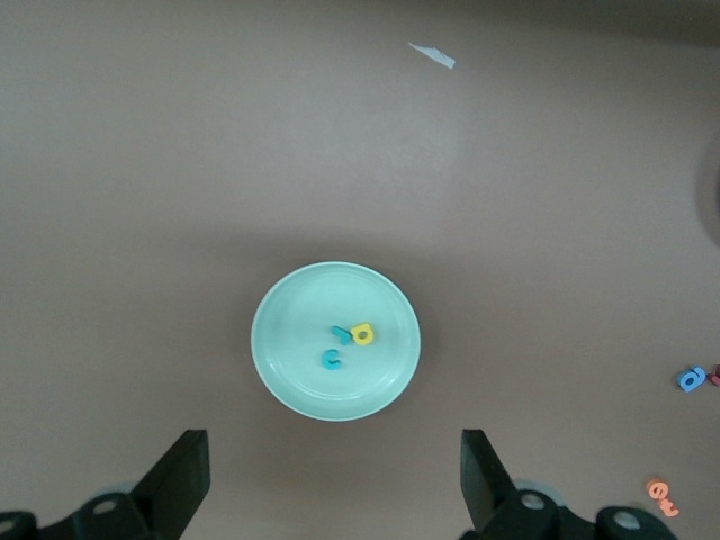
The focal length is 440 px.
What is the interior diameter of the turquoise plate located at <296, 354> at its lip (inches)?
Approximately 7.3in

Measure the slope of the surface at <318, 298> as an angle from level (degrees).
Approximately 2 degrees

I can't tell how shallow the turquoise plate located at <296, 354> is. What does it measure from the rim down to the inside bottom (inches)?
Approximately 0.7in

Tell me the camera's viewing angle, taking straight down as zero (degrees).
Approximately 11 degrees

